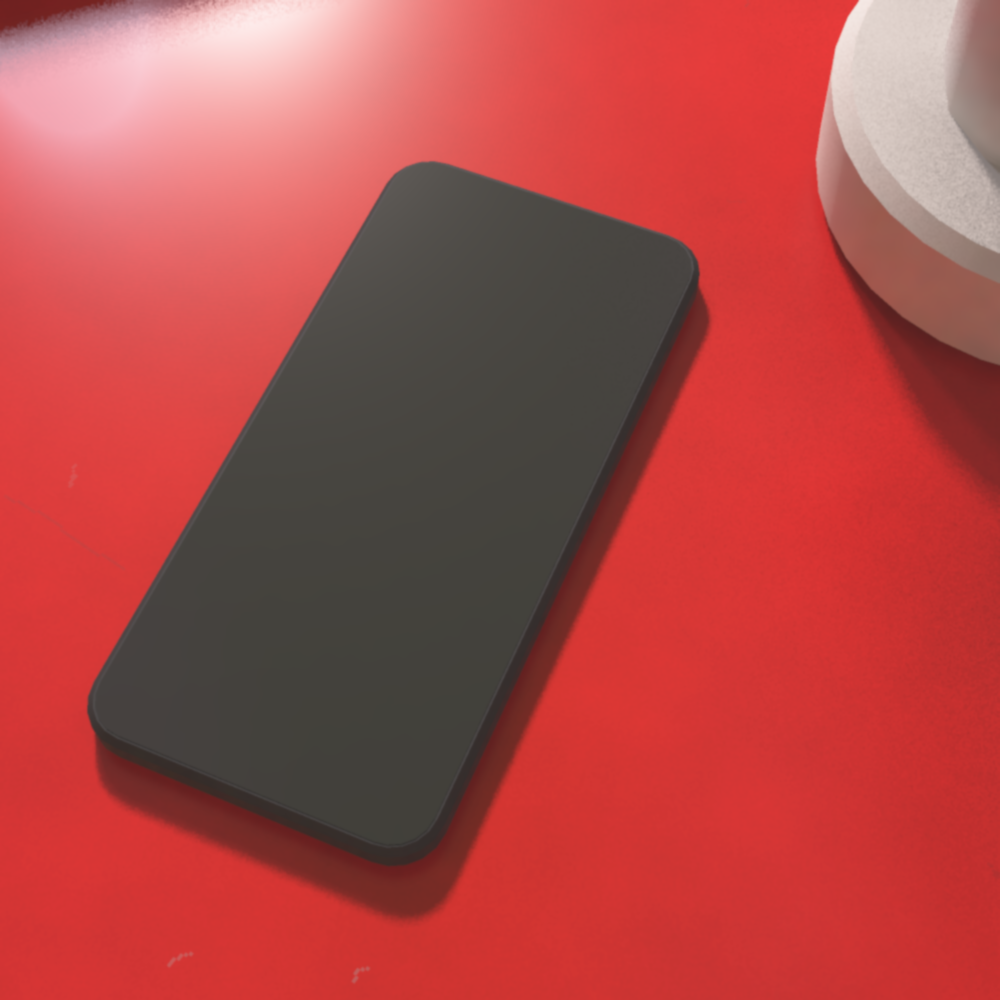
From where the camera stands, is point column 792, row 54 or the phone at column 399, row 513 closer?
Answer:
the phone at column 399, row 513
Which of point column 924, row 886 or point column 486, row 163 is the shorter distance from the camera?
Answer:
point column 924, row 886
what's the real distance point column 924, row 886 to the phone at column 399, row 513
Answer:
around 130 mm
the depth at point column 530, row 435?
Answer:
around 401 mm
